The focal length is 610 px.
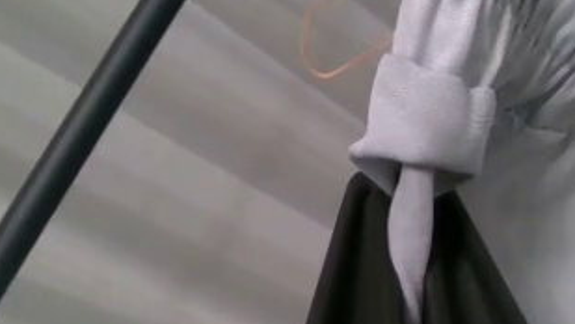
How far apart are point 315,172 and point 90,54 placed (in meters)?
0.42

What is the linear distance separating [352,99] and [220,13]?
28.0cm

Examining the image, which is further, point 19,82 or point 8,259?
point 19,82

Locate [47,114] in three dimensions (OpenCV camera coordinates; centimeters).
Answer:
(-36.2, -7.0, 95.6)

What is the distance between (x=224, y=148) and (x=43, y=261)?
1.095 ft

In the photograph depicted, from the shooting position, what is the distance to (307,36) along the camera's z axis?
1.09m

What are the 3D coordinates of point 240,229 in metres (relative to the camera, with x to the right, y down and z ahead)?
(-0.080, 0.121, 1.066)

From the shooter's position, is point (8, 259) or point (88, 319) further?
point (88, 319)

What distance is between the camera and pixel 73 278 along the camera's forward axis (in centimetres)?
97.8

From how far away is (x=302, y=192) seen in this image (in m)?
1.10

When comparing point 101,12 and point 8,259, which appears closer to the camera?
point 8,259

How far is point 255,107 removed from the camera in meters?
1.06

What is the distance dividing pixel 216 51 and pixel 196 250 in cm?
33.8

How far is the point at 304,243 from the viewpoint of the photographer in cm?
110.3

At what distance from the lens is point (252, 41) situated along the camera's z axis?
1057 millimetres

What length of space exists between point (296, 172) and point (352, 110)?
0.16 m

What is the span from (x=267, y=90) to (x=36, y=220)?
695 mm

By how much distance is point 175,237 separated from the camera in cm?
102.9

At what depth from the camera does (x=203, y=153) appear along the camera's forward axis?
40.83 inches

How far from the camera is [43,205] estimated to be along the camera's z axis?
15.97 inches

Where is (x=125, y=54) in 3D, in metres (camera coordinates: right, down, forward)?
(-0.105, -0.070, 0.412)
